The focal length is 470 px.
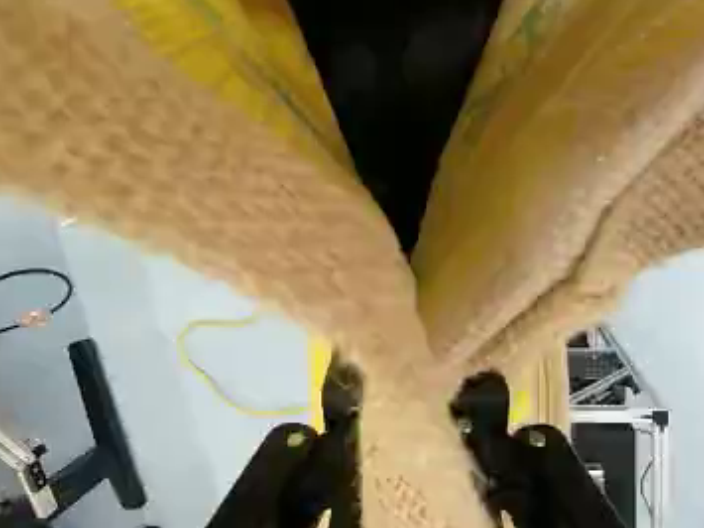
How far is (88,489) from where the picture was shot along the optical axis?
1.652 m

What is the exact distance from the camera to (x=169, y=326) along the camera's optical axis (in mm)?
1608

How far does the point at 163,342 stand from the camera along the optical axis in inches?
64.07

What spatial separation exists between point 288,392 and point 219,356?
0.819 ft

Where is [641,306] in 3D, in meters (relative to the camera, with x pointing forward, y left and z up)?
(1.178, -0.768, -0.115)

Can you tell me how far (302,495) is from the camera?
12.6 cm

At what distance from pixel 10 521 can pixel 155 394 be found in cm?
46.4

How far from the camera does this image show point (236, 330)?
1.537 meters

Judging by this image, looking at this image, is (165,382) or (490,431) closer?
(490,431)

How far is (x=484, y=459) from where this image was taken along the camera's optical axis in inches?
4.72

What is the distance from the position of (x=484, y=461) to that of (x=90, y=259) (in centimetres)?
175.7

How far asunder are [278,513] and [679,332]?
1387mm

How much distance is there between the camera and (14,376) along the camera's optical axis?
184.6 cm

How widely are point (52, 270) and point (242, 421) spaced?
81.0 cm

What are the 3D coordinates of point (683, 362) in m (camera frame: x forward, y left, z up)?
(1.187, -0.891, -0.267)

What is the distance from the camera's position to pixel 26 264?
67.94 inches

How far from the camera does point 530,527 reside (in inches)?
4.77

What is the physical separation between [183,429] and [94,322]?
462 mm

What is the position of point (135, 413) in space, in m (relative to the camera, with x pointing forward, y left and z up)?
(1.719, 0.717, -0.497)
